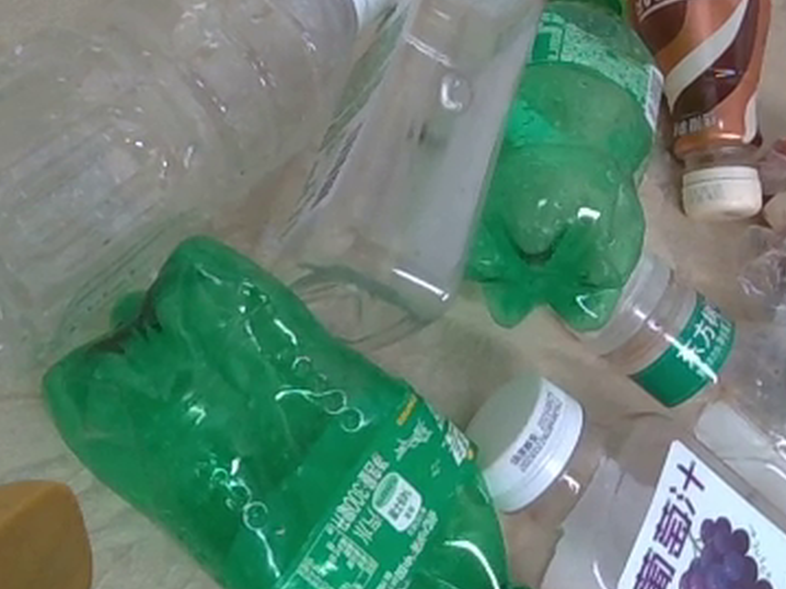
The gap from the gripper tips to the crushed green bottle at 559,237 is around sixteen centimetres.
